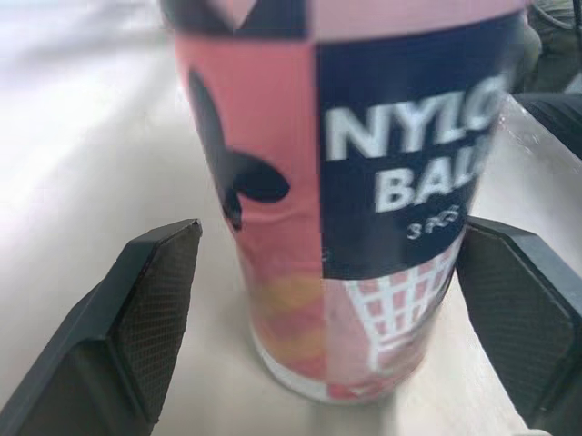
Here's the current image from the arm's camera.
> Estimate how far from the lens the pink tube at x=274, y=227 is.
6.3 centimeters
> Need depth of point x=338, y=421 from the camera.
9.8 centimeters
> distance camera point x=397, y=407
10.0 centimeters
